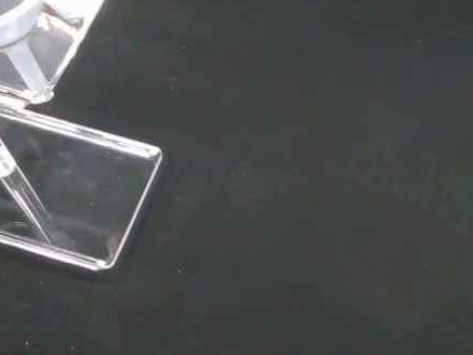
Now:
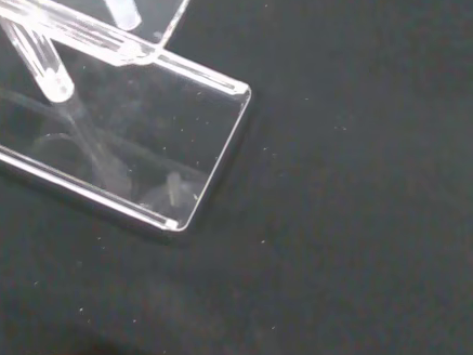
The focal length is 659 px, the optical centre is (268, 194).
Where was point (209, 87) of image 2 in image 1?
[127, 153]
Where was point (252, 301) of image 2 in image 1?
[172, 320]
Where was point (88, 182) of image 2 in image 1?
[28, 237]
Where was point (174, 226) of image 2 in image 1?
[103, 265]
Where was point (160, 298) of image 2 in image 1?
[94, 326]
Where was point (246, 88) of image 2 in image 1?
[157, 150]
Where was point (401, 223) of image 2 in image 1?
[292, 243]
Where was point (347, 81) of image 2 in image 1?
[241, 137]
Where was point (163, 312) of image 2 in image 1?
[97, 337]
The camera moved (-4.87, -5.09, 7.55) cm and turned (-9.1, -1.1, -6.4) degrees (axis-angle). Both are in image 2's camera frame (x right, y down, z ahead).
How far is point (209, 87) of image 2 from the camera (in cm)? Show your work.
In image 1: (127, 153)
Lens distortion: small
With the camera's turn undone = (127, 153) rotated by (9.1, 1.1, 6.4) degrees = (148, 31)
Parallax in x = 148 - 209 = -61 px
Pixels from centre = 148 - 268 = -120 px
Depth = (focal length * move right - pixels from centre * move ahead) / parallax = (659 * (-4.87) - (-120) * 7.55) / (-61) = (-3209.33 - (-906)) / (-61) = -2303.33 / (-61) = 37.8 cm
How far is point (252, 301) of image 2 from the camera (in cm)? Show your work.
In image 1: (172, 320)
Lens distortion: small
With the camera's turn undone = (172, 320) rotated by (9.1, 1.1, 6.4) degrees = (179, 203)
Parallax in y = 203 - 301 = -98 px
Pixels from centre = 203 - 194 = 9 px
Depth = (focal length * move down - pixels from centre * move ahead) / parallax = (659 * (-5.09) - 9 * 7.55) / (-98) = (-3354.31 - 67.95) / (-98) = -3422.26 / (-98) = 34.9 cm
